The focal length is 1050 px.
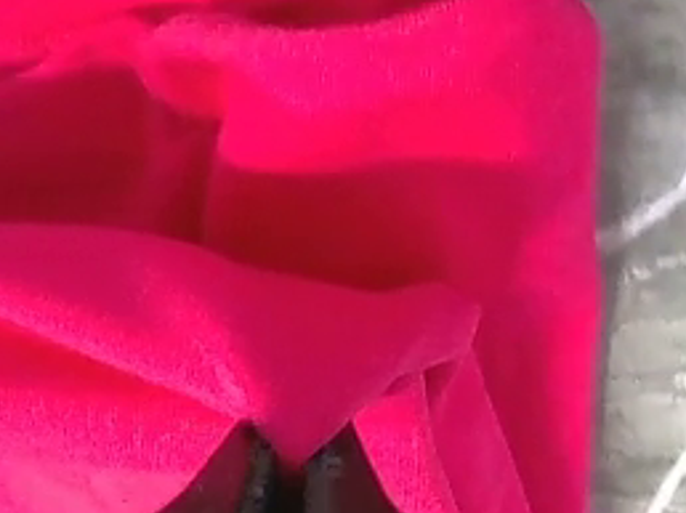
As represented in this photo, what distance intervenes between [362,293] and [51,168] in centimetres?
7.4

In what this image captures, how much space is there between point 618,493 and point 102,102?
0.13m

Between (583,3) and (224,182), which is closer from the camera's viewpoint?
(583,3)

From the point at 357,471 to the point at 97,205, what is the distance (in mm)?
107

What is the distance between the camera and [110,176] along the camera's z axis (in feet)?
0.65

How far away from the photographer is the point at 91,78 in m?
0.19

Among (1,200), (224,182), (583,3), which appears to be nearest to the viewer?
(583,3)

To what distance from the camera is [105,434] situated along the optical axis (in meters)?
0.16

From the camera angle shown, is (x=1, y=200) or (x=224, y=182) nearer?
(x=224, y=182)

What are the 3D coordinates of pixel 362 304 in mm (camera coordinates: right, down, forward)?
(3, 8, 164)

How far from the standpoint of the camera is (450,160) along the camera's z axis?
0.535 feet

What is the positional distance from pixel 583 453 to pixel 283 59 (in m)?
0.10

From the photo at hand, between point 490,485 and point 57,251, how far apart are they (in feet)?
0.30

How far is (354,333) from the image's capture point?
0.15 metres

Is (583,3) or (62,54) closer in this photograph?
(583,3)

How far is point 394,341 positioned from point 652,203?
52 millimetres

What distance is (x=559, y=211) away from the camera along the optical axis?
0.17m

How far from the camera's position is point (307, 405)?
13.3 cm

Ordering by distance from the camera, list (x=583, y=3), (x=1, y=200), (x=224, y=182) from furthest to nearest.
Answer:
(x=1, y=200) > (x=224, y=182) > (x=583, y=3)

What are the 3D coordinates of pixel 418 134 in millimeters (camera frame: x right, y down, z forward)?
(12, -19, 161)

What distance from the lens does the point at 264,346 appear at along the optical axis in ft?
0.46

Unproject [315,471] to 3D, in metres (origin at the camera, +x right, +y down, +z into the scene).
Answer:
(-0.003, 0.023, 0.113)

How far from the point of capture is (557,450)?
0.20 metres
